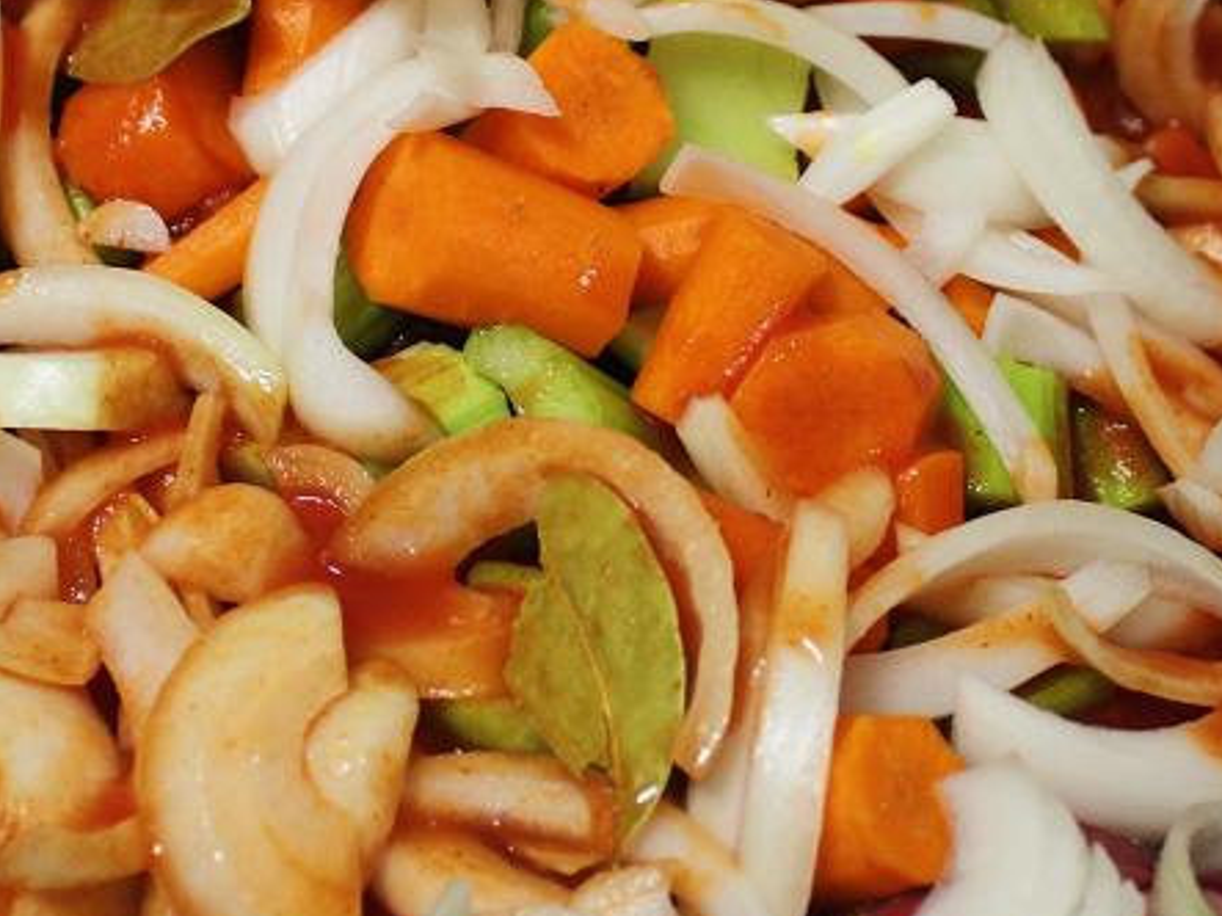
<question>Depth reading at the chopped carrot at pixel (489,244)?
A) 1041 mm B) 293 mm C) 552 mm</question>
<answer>C</answer>
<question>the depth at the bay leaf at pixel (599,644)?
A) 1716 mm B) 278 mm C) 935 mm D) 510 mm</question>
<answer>D</answer>
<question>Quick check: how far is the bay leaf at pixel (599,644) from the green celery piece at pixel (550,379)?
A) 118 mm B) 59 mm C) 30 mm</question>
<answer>B</answer>
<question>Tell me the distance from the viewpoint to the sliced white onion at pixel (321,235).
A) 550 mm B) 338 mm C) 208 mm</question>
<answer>A</answer>
